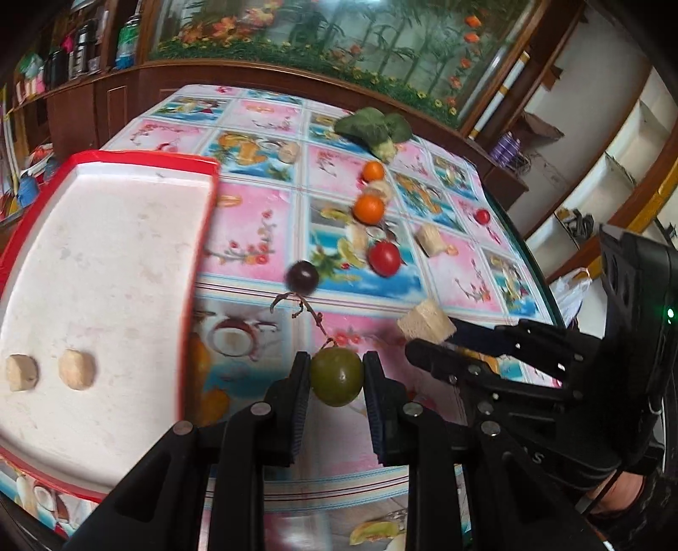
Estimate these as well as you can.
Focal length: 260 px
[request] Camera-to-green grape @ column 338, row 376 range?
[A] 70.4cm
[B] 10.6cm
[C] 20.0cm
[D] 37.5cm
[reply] [B] 10.6cm
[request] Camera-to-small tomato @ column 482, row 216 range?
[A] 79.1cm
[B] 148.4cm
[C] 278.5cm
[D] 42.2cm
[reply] [D] 42.2cm
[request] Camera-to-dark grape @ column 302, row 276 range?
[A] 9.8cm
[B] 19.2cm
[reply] [B] 19.2cm
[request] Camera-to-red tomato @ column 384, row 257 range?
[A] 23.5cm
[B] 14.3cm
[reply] [A] 23.5cm
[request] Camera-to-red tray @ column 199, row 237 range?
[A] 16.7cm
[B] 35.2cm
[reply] [A] 16.7cm
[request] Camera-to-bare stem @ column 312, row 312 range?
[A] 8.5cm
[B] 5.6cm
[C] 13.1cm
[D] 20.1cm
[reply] [D] 20.1cm
